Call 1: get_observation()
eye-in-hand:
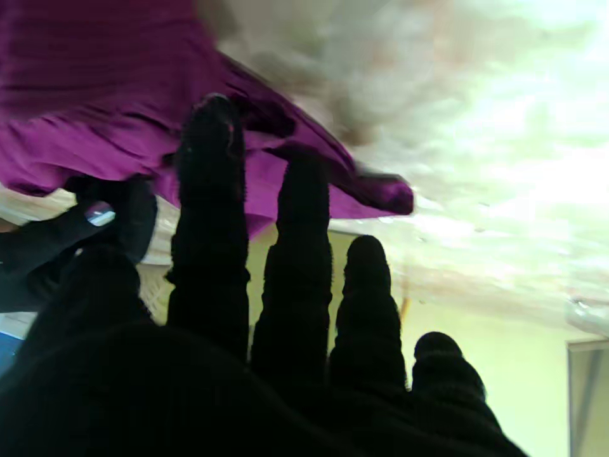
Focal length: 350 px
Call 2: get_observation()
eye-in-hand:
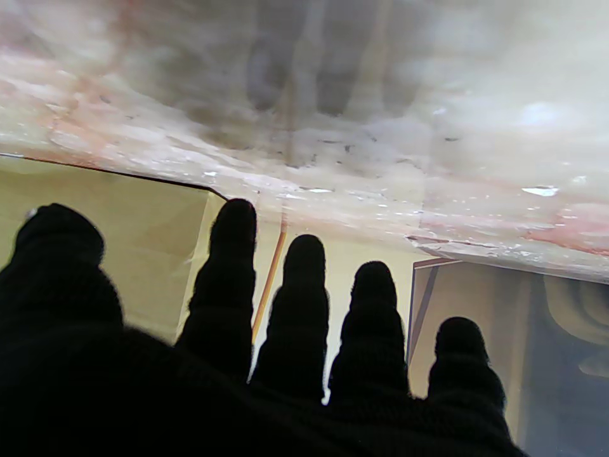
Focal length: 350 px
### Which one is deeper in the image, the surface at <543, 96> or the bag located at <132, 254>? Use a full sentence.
For the bag located at <132, 254> versus the surface at <543, 96>, the deeper object is the bag located at <132, 254>.

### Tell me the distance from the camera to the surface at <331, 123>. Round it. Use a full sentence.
The surface at <331, 123> lies at roughly 12 centimetres from the camera.

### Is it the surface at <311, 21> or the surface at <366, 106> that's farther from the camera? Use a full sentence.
Between the surface at <311, 21> and the surface at <366, 106>, the greater distance from the camera belongs to the surface at <366, 106>.

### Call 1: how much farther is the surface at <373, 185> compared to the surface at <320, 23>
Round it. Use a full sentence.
Subtracting the depth of the surface at <320, 23> from that of the surface at <373, 185> gives 9 centimetres.

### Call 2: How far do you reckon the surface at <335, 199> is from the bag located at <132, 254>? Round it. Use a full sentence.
The distance separating the surface at <335, 199> and the bag located at <132, 254> is roughly 17 centimetres.

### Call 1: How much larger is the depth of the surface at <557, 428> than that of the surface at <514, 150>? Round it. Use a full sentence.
The depth of the surface at <557, 428> exceeds that of the surface at <514, 150> by 43 centimetres.

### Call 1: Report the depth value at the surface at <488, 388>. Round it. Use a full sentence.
The distance from the camera to the surface at <488, 388> comes out to 62 centimetres.

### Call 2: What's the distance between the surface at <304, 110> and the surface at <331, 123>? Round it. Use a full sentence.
The 3D distance between the surface at <304, 110> and the surface at <331, 123> comes to 1 centimetre.

